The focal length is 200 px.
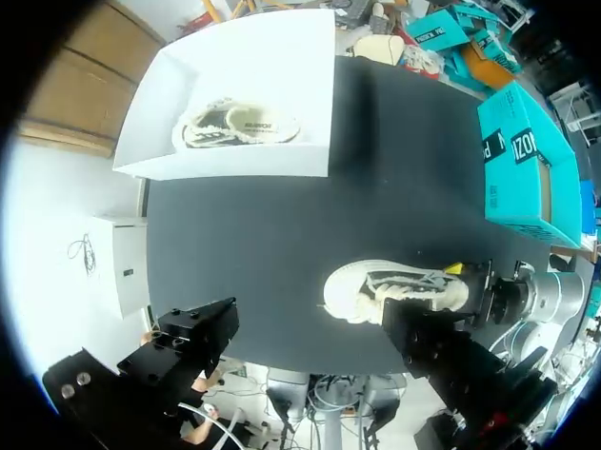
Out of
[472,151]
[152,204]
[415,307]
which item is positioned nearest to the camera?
[415,307]

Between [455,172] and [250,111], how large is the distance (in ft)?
1.313

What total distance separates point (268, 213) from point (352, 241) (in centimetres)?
15.0

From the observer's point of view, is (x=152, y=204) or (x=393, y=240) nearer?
(x=393, y=240)

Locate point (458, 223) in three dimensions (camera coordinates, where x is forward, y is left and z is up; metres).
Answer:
(0.300, -0.304, 0.006)

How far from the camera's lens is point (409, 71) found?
0.988ft

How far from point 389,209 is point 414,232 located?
6.4 centimetres

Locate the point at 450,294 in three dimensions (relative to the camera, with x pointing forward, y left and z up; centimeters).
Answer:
(24.6, -24.3, -11.2)

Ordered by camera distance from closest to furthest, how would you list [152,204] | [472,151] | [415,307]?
[415,307], [472,151], [152,204]

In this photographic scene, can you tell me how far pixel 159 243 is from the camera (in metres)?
0.370

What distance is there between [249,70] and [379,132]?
0.313 meters

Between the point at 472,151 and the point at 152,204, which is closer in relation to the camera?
the point at 472,151

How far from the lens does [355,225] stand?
32.4cm

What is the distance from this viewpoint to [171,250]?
1.198 feet

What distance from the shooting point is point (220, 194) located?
13.73 inches

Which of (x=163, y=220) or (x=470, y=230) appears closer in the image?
(x=470, y=230)

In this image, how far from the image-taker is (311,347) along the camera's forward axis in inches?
13.18

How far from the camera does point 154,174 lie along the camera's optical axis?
11.73 inches

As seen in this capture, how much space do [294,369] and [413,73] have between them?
0.699m

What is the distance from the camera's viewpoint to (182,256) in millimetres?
362

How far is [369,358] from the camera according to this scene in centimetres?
32.2

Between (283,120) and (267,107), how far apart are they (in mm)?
43

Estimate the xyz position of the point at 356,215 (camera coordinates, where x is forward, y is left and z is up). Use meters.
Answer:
(0.324, -0.093, 0.016)
